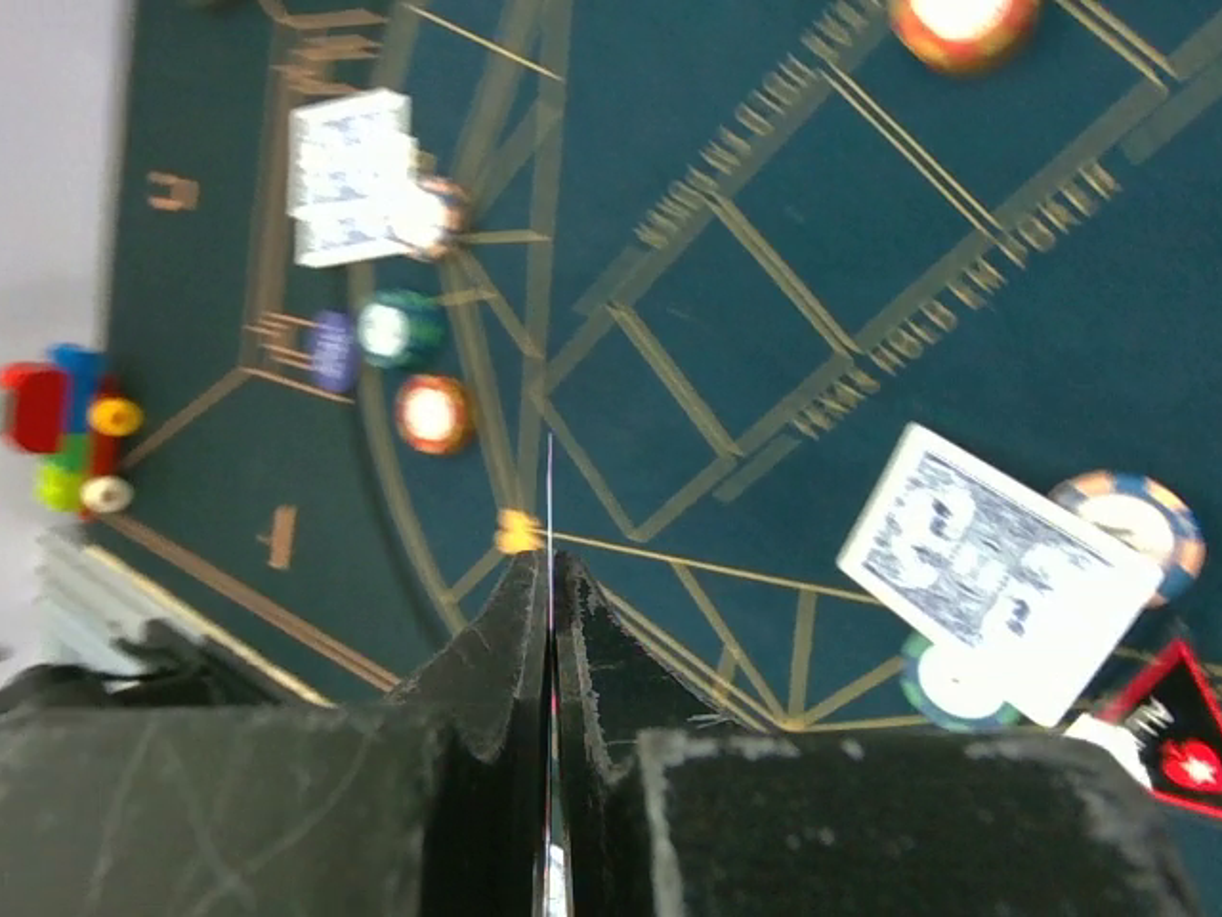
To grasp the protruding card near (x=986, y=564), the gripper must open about 6 cm.
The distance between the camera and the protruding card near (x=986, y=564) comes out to 28 cm.
